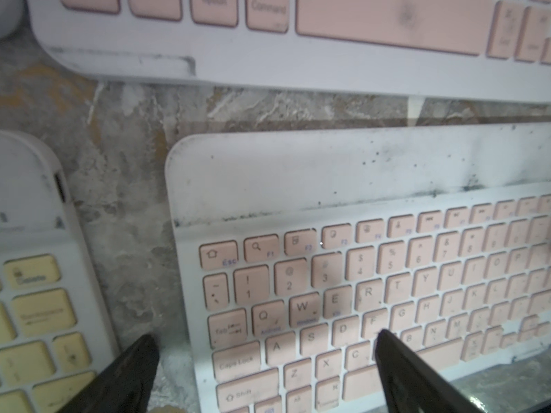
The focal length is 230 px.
### Which is farther out, pixel [308, 283] or pixel [84, 110]?
The farther one is pixel [308, 283].

### How far is it from pixel [128, 135] over to pixel [159, 263]?
They're about 4.2 centimetres apart.

### camera to pixel [320, 324] distance pls
The camera is 11.1 centimetres from pixel [320, 324].

### Tell me if pixel [159, 263] is nearer to the camera than 19 centimetres.
Yes.

